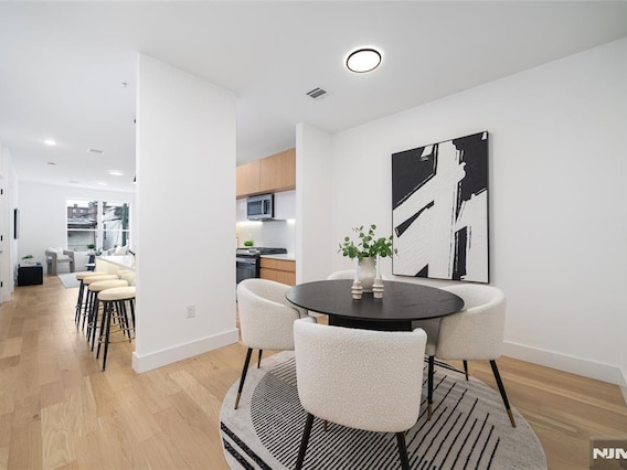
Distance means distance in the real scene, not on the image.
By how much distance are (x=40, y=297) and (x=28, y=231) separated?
4.74 metres

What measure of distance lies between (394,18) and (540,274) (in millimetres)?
2452

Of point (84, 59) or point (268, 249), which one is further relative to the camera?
point (268, 249)

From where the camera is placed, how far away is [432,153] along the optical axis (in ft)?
10.5

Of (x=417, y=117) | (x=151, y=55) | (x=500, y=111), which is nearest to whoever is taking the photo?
(x=151, y=55)

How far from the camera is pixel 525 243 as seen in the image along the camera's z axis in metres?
2.67

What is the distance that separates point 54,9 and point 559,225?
420 centimetres

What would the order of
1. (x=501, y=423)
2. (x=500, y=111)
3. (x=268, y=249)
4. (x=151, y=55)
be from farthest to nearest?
(x=268, y=249), (x=500, y=111), (x=151, y=55), (x=501, y=423)

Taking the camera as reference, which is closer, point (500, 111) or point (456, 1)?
point (456, 1)

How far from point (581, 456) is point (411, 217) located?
231 cm

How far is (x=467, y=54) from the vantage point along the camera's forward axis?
2.45 meters

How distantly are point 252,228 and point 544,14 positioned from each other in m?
5.29

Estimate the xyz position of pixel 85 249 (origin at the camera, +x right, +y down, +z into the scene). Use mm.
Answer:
(-7639, 503, 9317)

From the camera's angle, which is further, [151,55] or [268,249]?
[268,249]

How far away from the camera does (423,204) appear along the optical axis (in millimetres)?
3275

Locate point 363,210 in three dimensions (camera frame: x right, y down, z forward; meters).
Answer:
(0.68, -0.34, 3.92)

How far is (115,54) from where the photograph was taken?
2.38 m

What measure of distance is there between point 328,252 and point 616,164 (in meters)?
3.04

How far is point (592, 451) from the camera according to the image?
60.9 inches

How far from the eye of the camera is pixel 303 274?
13.0 ft

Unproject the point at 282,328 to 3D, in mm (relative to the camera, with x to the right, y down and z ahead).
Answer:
(-201, 585, 1776)

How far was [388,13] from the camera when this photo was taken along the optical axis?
198 centimetres

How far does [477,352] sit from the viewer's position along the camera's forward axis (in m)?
1.70
